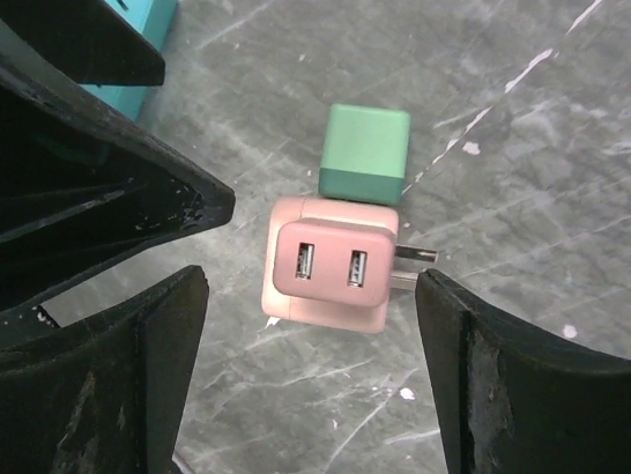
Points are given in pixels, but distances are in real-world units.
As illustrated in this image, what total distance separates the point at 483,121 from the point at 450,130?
18 millimetres

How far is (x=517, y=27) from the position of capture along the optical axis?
0.751 feet

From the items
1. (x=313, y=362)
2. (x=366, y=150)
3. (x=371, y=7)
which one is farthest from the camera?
(x=313, y=362)

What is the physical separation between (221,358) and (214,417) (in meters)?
0.038

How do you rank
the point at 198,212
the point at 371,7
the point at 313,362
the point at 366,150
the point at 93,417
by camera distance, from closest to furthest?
the point at 93,417 < the point at 198,212 < the point at 366,150 < the point at 371,7 < the point at 313,362

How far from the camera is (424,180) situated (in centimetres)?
24.5

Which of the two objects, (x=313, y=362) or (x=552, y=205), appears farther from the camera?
(x=313, y=362)

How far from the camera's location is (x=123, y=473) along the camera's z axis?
9.5 centimetres

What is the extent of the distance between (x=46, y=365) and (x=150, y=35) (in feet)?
0.714

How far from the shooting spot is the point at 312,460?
0.900ft

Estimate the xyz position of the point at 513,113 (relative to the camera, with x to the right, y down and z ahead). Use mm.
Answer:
(105, -65, 234)

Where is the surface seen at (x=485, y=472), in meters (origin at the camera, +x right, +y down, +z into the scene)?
(0.033, 0.045, 0.087)

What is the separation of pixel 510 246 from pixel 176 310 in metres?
0.184

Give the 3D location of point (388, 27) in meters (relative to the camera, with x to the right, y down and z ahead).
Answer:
(0.040, -0.113, 0.240)

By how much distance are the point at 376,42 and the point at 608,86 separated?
0.122 m

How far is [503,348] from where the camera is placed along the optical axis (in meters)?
0.080

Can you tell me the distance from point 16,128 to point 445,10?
21.4cm

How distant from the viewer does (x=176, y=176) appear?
12.3 cm

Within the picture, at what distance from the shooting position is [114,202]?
0.120 meters

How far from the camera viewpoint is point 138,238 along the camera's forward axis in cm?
13.0

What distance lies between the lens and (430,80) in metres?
0.239

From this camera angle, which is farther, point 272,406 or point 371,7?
point 272,406
